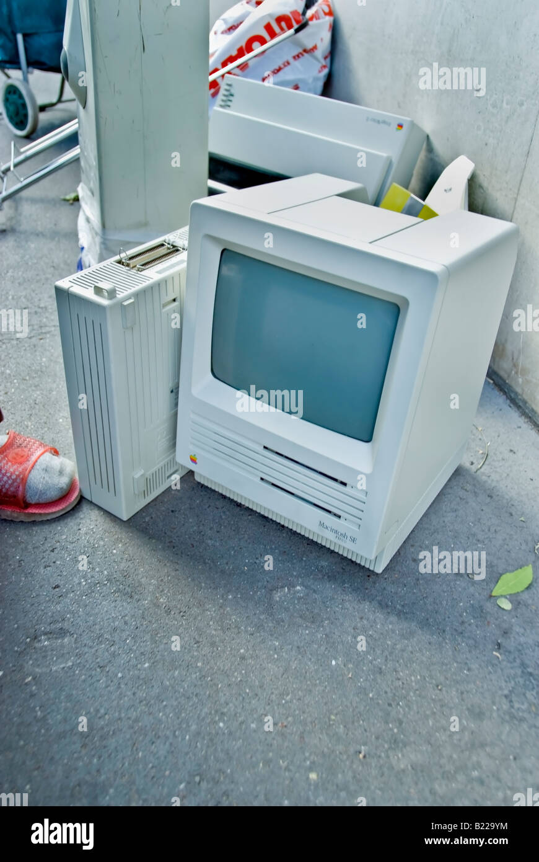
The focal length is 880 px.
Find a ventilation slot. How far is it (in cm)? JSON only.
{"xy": [95, 404], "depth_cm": 91.9}
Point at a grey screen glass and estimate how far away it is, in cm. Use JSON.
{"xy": [302, 342], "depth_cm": 85.0}
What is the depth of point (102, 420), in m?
0.93
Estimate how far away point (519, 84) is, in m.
1.16
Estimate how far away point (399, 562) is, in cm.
97.4
